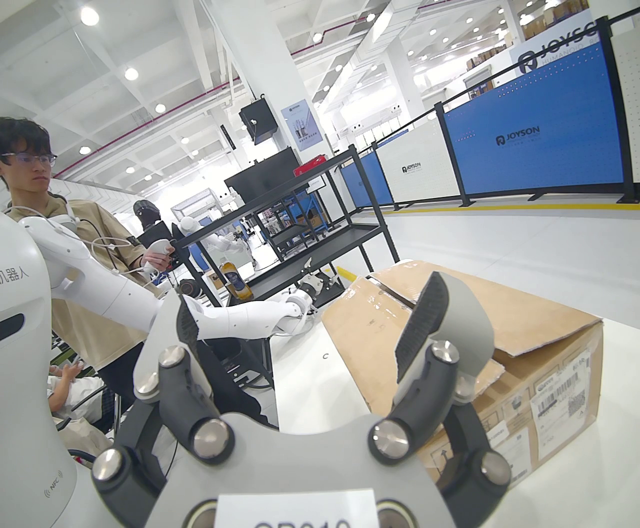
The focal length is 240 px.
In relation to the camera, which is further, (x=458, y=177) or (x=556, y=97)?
(x=458, y=177)

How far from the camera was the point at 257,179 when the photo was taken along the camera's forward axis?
268.6cm

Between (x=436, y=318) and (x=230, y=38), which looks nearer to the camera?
(x=436, y=318)

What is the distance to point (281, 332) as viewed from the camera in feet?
2.329

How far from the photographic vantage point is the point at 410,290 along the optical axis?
397 millimetres

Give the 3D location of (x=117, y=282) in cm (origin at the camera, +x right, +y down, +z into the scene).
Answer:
(-40.8, 3.7, 49.7)

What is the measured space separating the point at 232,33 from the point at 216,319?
4.220m

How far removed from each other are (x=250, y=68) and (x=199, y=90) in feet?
7.907

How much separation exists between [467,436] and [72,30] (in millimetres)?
5501

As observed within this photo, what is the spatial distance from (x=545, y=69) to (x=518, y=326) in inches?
95.53

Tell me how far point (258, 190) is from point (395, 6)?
4.521 metres

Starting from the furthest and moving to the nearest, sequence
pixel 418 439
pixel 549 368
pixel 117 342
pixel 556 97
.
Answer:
pixel 556 97 → pixel 117 342 → pixel 549 368 → pixel 418 439

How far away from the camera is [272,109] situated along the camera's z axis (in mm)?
3348

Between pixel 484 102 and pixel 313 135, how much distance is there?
2.117m

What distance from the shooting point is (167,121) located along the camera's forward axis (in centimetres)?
465.5

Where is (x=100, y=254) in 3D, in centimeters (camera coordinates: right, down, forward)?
(-73.3, -3.6, 81.7)

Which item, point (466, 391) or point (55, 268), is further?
point (55, 268)

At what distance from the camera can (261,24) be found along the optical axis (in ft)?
10.250

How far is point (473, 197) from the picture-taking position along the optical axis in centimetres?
269.0

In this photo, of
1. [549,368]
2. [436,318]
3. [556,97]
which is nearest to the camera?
[436,318]

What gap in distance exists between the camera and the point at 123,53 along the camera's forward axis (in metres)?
3.526

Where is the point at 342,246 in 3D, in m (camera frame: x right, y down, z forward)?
(0.120, -0.069, 1.016)

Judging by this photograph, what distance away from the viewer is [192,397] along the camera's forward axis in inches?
2.73
